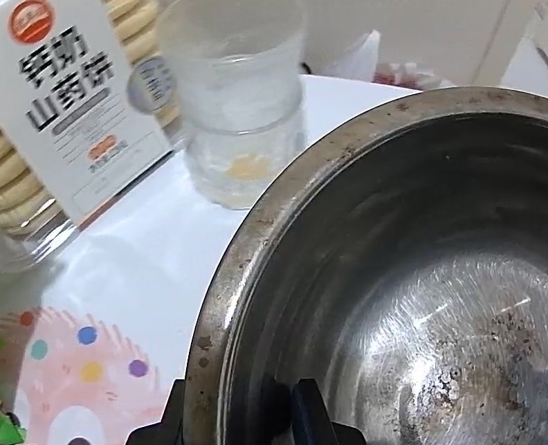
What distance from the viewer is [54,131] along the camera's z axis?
0.213 m

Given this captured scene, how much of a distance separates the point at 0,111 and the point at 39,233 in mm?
94

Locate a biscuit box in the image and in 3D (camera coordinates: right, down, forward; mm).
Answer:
[36, 108], at (-125, -65, 197)

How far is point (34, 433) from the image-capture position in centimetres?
19.6

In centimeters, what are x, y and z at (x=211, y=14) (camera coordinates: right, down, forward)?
(-3.1, -11.1, 20.5)

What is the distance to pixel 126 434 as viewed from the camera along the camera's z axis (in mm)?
199

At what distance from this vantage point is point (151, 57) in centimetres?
24.1

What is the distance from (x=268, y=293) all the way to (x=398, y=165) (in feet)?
0.175

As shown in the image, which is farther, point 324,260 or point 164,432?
point 324,260

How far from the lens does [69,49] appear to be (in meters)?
0.197

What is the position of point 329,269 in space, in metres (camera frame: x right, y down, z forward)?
(0.016, 0.014, 0.124)

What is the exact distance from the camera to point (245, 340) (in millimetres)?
95

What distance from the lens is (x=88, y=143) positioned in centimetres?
23.4

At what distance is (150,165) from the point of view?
276mm

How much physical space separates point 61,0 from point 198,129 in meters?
0.104

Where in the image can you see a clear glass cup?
[244, 93]

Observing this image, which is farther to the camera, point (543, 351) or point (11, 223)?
point (11, 223)

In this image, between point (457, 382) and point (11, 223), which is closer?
point (457, 382)

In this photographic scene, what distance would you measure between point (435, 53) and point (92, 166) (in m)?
0.899
